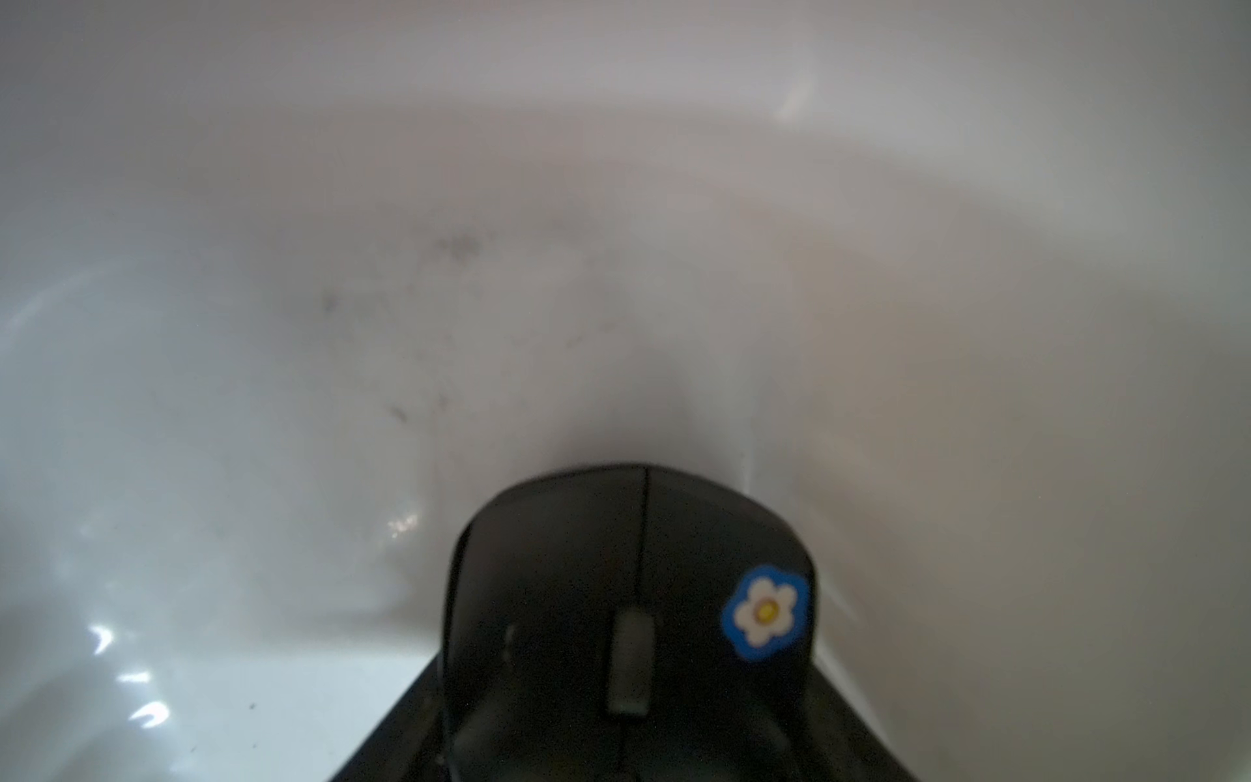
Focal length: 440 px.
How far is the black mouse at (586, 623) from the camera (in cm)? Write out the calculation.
Real size ≈ 5.9 cm
Edges: (444, 623), (814, 623)
Size in pixels = 814 - 444 = 370 px
Distance from the camera = focal length × real size / size in pixels = 440 × 5.9 / 370 = 7.0 cm
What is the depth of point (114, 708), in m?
0.090
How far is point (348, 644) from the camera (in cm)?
9.3
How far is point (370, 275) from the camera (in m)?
0.068
